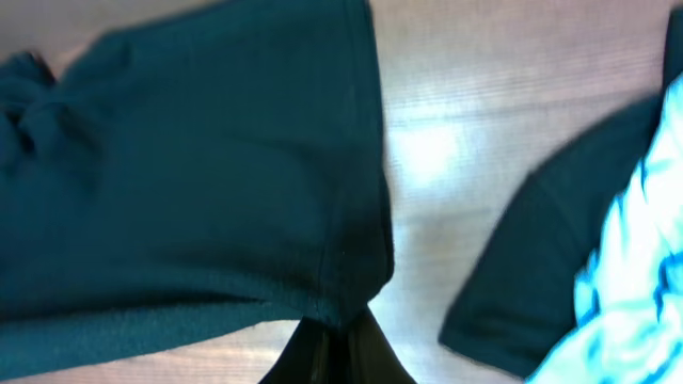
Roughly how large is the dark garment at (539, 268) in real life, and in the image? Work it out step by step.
Real span ≈ 24.6 cm
Edge pixels: (487, 363), (630, 106)
Span in pixels = sqrt((630 - 487)^2 + (363 - 106)^2) = 294 px
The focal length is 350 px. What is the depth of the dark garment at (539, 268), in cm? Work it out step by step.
Depth = focal length * real span / span in pixels = 350 * 24.6 / 294 = 29.3 cm
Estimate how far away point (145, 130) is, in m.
0.355
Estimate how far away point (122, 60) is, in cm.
36.8
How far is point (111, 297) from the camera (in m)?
0.335
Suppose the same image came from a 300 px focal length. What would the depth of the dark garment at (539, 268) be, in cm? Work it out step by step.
Depth = focal length * real span / span in pixels = 300 * 24.6 / 294 = 25.1 cm
